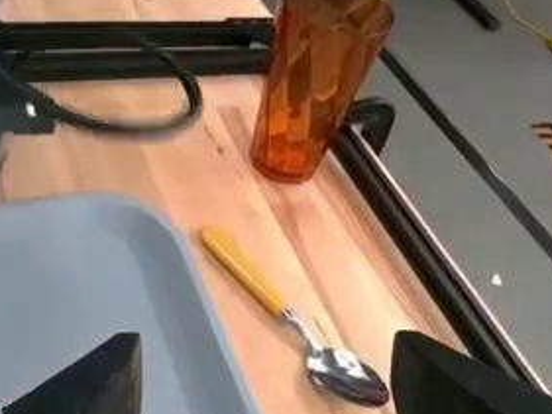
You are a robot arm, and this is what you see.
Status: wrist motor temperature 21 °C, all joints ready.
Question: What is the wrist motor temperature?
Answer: The wrist motor temperature is 21 °C.

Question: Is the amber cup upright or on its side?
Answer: Standing upright.

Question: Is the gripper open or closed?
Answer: It is open.

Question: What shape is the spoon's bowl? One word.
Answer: Oval

Question: 78 cm — is the yellow handle seen at [248, 271] closer than that to the camera?
Answer: Yep

